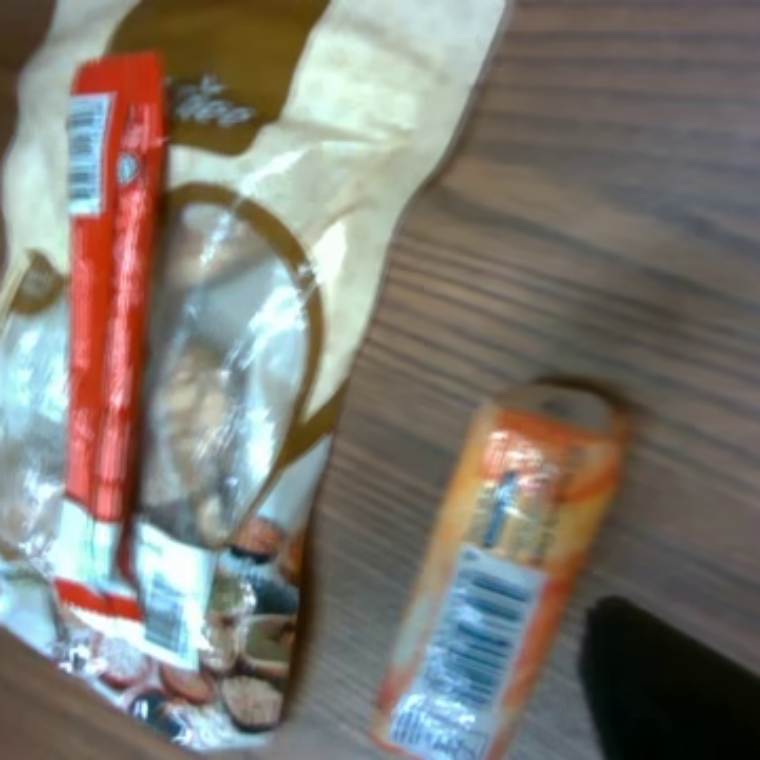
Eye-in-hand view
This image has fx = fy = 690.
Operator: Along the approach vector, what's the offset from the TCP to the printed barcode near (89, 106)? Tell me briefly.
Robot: The approach-axis offset between the TCP and the printed barcode near (89, 106) is 13 cm.
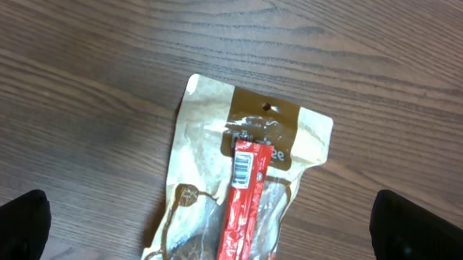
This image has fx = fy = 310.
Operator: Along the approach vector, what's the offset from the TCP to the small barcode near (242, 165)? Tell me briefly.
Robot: The approach-axis offset between the TCP and the small barcode near (242, 165) is 14 cm.
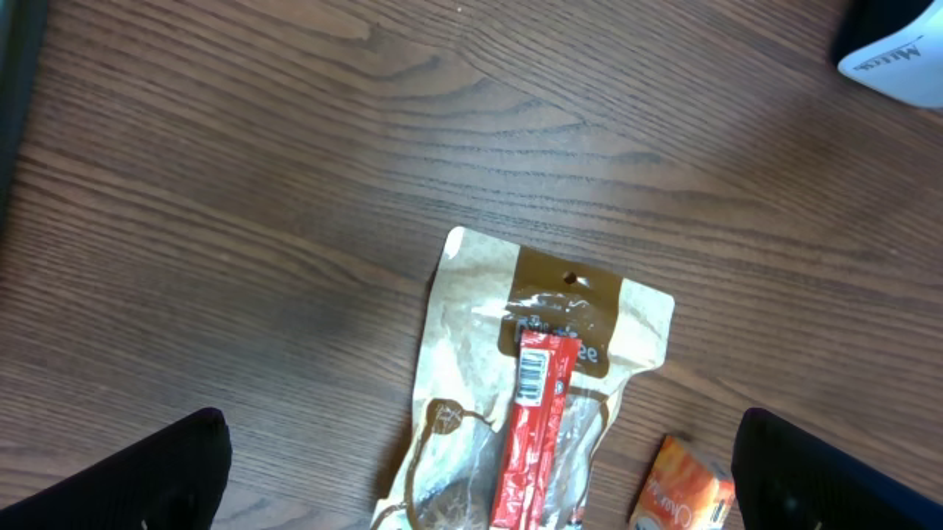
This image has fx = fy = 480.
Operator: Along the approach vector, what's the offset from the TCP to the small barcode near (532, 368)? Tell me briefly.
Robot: The approach-axis offset between the TCP and the small barcode near (532, 368) is 14 cm.
